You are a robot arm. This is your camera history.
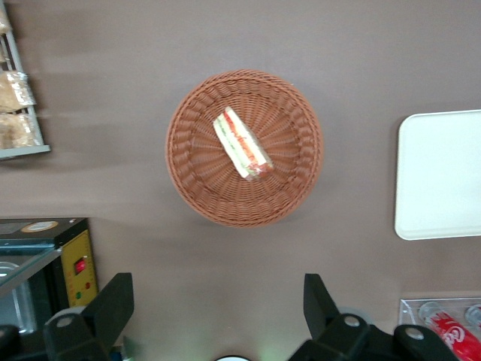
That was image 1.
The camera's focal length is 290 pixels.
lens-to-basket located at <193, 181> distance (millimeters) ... 587
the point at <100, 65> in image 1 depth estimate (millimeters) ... 565
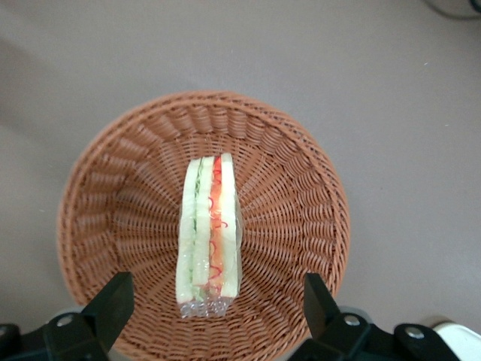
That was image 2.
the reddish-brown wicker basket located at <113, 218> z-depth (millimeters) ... 327
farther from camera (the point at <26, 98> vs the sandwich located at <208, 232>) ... point at <26, 98>
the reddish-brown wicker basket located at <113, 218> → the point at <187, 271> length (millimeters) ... 148
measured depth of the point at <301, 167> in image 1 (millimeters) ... 571
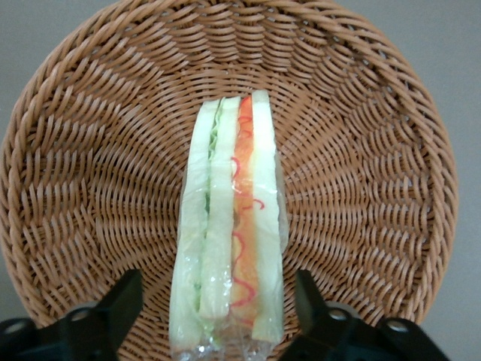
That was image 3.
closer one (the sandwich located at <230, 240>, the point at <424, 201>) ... sandwich located at <230, 240>
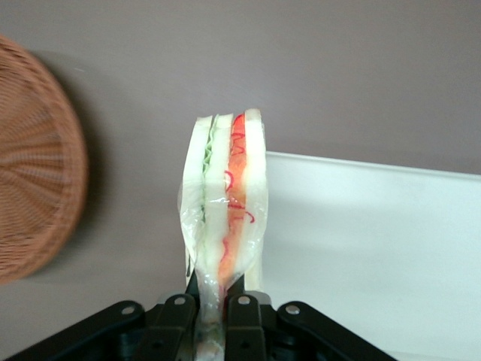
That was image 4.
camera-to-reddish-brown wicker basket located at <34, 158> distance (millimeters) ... 352
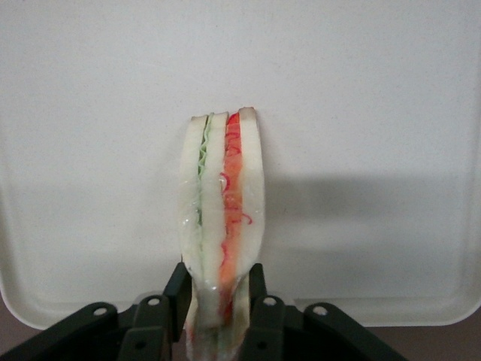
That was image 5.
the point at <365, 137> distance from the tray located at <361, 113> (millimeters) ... 17
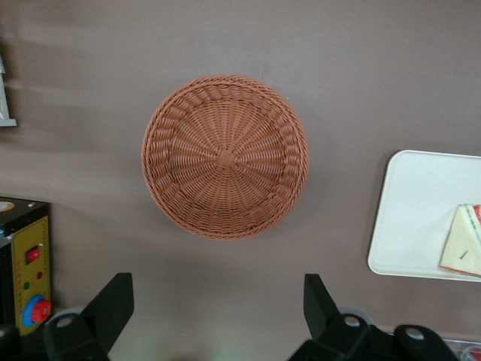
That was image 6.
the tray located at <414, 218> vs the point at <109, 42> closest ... point at <109, 42>
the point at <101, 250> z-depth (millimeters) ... 613
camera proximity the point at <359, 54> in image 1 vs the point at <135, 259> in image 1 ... point at <359, 54> in image 1
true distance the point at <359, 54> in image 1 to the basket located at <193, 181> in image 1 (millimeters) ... 407
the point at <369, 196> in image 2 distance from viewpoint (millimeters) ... 357
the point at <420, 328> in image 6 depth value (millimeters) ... 96
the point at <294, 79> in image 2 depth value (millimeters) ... 340
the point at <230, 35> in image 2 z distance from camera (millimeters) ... 332
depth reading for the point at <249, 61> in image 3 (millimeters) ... 208
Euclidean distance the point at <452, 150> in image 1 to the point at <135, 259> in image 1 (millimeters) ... 711
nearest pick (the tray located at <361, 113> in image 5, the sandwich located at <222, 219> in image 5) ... sandwich
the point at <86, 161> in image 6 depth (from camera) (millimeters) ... 566
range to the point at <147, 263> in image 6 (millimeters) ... 620
